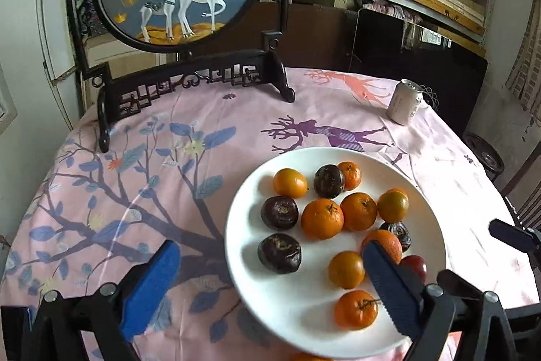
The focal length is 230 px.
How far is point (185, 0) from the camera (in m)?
0.293
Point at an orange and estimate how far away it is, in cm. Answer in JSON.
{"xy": [359, 209], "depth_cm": 23.7}
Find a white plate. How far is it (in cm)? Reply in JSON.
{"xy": [294, 305], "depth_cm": 19.4}
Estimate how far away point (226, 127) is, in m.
0.376
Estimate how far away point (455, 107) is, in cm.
107.9
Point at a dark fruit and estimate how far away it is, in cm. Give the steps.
Position in the image: (280, 252)
Edges: (260, 243), (300, 263)
Size in pixels = √((300 − 260)² + (263 − 243)²) = 45 px
Actual size ≈ 4.3 cm
Distance = focal length × actual size / size in pixels = 230 × 4.3 / 45 = 22.0 cm
